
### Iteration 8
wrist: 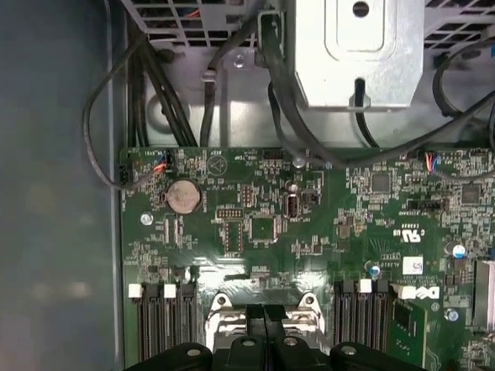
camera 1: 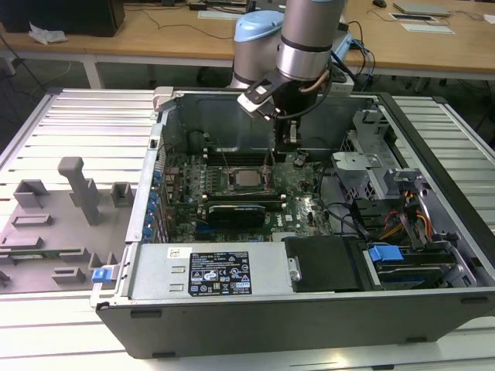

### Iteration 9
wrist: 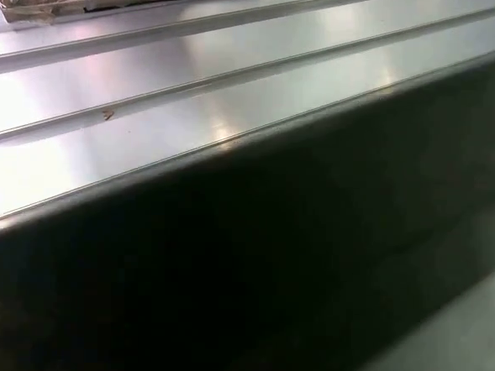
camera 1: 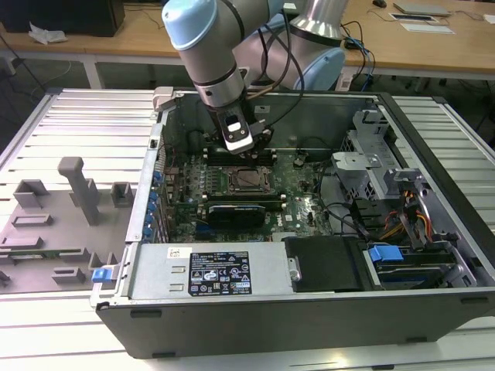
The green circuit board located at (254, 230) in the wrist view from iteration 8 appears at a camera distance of 21 centimetres.
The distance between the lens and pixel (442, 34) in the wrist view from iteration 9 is 28 centimetres.
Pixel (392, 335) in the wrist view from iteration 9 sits 17 centimetres from the camera.
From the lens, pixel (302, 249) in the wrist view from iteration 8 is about 21 centimetres away.
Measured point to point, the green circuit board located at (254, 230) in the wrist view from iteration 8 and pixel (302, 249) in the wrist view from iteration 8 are 3 centimetres apart.
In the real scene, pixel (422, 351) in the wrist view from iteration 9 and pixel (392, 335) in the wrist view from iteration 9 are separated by 4 centimetres, point to point.
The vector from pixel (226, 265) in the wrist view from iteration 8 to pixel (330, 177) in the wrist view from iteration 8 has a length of 9 centimetres.
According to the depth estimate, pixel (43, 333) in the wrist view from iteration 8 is 13 centimetres from the camera.
